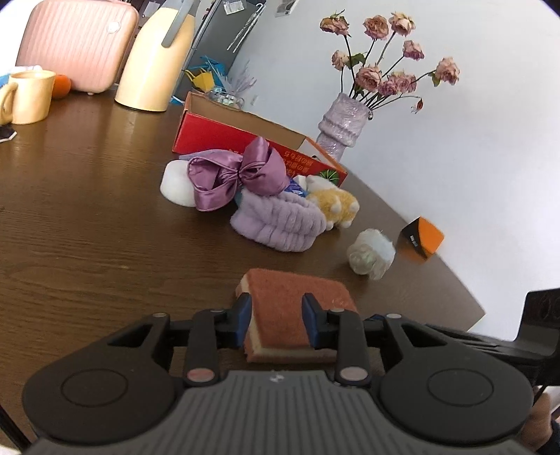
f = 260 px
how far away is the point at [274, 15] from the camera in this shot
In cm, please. 189.7 cm.
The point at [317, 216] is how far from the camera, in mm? Around 294 mm.
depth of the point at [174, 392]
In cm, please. It's roughly 4.8 cm from the lens.
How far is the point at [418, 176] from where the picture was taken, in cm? 76.3 cm.
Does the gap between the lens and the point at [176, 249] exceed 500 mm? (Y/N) N
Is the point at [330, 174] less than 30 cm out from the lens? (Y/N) N
